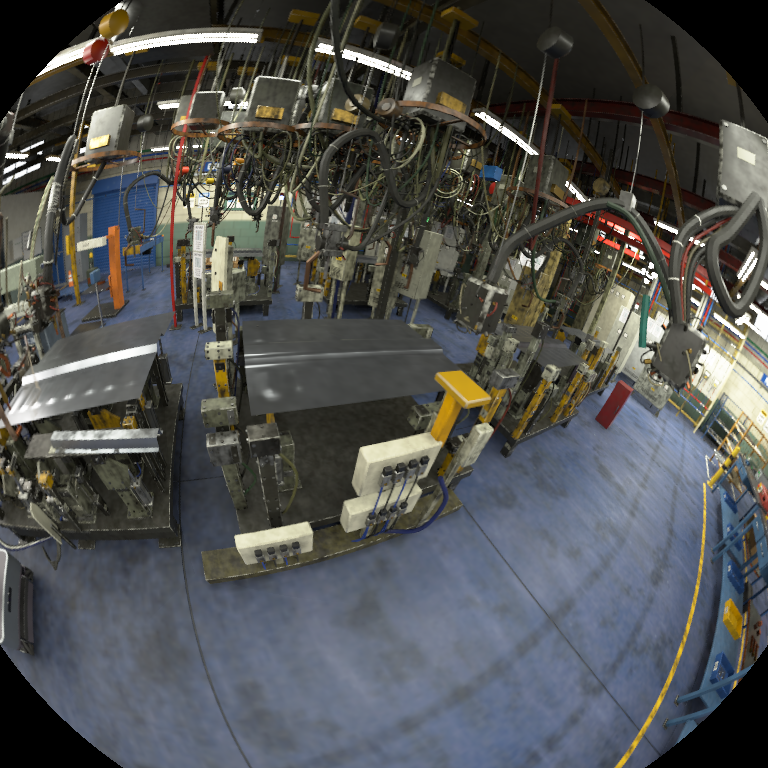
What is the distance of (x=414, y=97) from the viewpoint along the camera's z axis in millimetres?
1087

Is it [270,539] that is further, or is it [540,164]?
[540,164]

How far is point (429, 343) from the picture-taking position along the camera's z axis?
1654 mm

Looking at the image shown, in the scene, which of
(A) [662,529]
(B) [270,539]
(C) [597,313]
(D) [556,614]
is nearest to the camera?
(B) [270,539]

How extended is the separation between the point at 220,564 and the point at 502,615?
1495mm

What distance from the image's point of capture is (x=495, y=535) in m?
1.537

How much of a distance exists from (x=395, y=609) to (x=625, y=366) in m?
7.551

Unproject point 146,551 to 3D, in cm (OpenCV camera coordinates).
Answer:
(-125.7, 88.6, 90.6)

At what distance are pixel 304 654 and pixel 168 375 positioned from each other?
1.723 metres

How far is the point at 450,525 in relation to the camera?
156.8 cm

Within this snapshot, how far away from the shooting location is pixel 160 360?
4.354 ft

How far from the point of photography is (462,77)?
37.77 inches

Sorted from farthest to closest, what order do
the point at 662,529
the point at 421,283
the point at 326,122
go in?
the point at 421,283, the point at 662,529, the point at 326,122

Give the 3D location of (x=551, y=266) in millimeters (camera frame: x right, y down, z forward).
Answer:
(3221, -2260, 4387)

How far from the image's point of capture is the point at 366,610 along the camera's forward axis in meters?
1.044

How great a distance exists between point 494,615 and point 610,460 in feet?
8.181

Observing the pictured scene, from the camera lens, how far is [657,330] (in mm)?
4337

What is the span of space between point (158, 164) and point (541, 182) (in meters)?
7.960

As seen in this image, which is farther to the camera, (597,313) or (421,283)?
(597,313)

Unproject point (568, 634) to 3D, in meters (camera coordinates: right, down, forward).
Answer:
(1.093, 1.484, 0.911)

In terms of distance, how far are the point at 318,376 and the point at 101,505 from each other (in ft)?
4.175

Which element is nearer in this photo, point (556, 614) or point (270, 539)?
point (270, 539)

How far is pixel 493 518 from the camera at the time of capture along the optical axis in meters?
1.654
